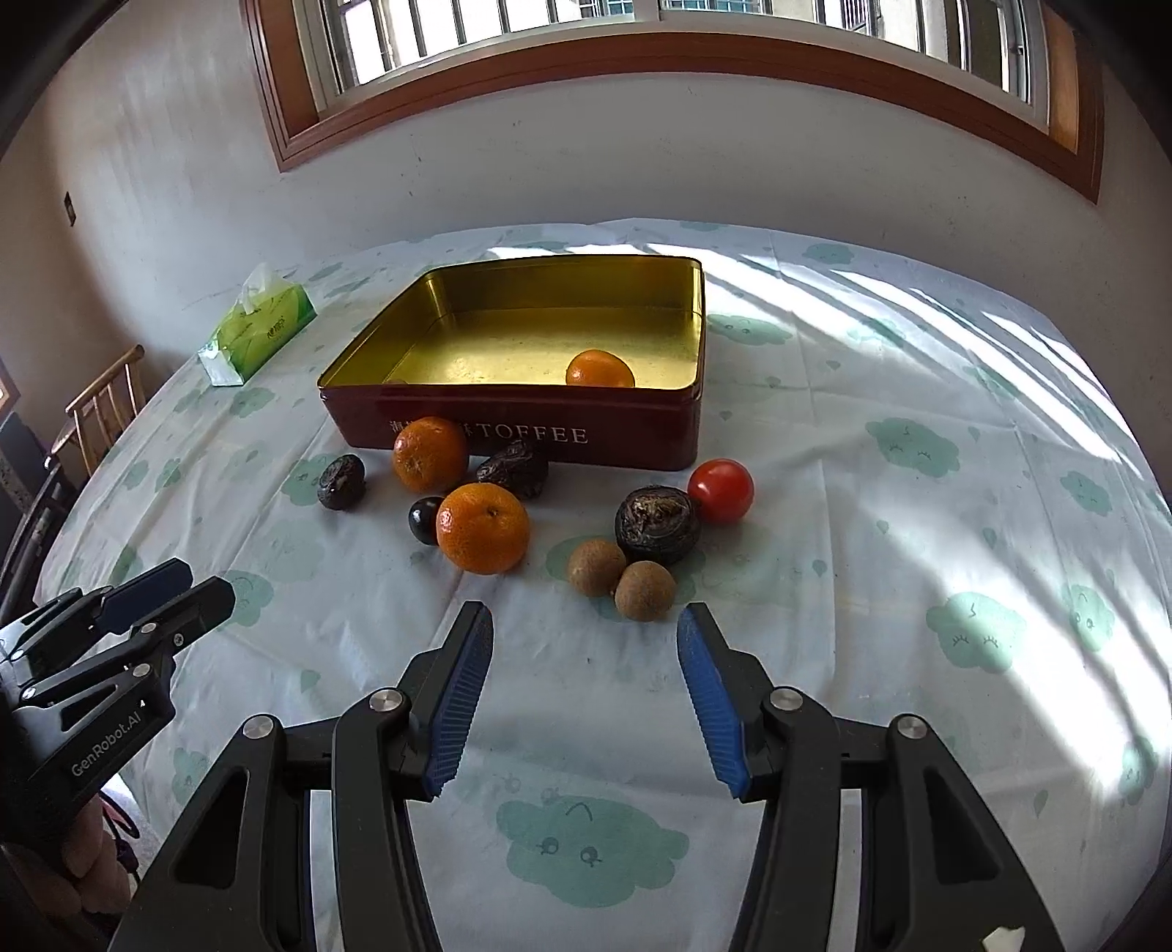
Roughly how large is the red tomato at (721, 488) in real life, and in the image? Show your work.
Physical size ≈ 3.0 cm
Opposite edges: (706, 461), (738, 519)
Size in pixels = sqrt((738 - 706)^2 + (519 - 461)^2) = 66 px
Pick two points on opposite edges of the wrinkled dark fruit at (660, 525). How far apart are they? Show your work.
Physical size ≈ 3.6 cm
Opposite edges: (615, 525), (699, 525)
Size in pixels = 699 - 615 = 84 px
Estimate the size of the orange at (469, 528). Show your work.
Physical size ≈ 4.0 cm
Opposite edges: (436, 528), (529, 528)
Size in pixels = 529 - 436 = 93 px
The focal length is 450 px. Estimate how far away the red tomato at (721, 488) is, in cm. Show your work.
Depth = focal length * physical size / size in pixels = 450 * 3.0 / 66 = 20.5 cm
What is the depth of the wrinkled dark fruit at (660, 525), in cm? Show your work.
Depth = focal length * physical size / size in pixels = 450 * 3.6 / 84 = 19.3 cm
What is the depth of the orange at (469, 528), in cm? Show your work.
Depth = focal length * physical size / size in pixels = 450 * 4.0 / 93 = 19.4 cm
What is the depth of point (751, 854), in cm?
11.5
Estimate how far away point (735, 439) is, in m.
0.242
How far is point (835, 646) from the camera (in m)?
0.160
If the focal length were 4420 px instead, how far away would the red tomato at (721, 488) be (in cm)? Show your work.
Depth = focal length * physical size / size in pixels = 4420 * 3.0 / 66 = 200.9 cm
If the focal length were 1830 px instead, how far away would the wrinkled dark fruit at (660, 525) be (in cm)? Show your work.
Depth = focal length * physical size / size in pixels = 1830 * 3.6 / 84 = 78.4 cm
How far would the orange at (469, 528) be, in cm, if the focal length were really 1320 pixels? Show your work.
Depth = focal length * physical size / size in pixels = 1320 * 4.0 / 93 = 56.8 cm
